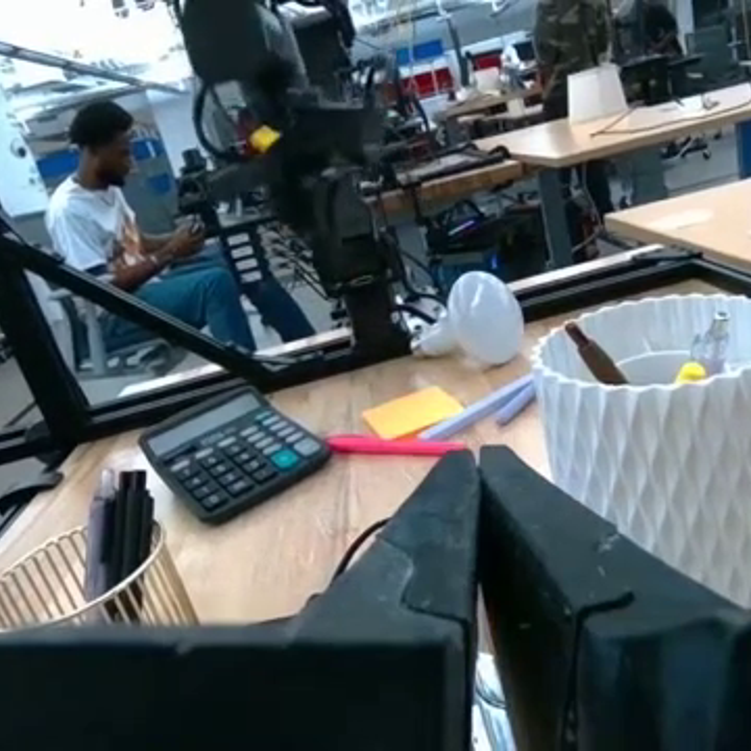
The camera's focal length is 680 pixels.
> Moving forward 7 centimetres along where it's aimed, does the hand stay short of the white ribbed cup @ (676, 437)?
yes
> To grab the white ribbed cup @ (676, 437), do I steer left or right?
right
